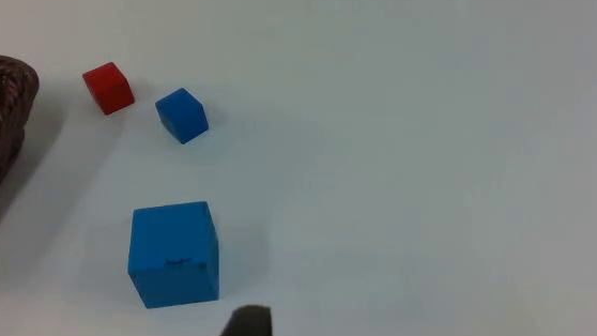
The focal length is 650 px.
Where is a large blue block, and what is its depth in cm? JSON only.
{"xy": [173, 254], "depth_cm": 41.1}
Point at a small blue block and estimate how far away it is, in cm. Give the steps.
Pixel: (182, 113)
Endpoints: (170, 93), (195, 137)
Apparent size = √((195 - 170)² + (137 - 93)²) = 51 px
True size ≈ 4.1 cm
Depth = focal length × true size / apparent size = 650 × 4.1 / 51 = 52.3 cm
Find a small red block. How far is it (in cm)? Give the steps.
Pixel: (109, 88)
Endpoints: (98, 67), (119, 109)
Apparent size = √((119 - 98)² + (109 - 67)²) = 47 px
True size ≈ 3.9 cm
Depth = focal length × true size / apparent size = 650 × 3.9 / 47 = 53.9 cm
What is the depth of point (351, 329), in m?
0.422
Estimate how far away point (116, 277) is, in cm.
46.0
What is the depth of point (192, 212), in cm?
43.2
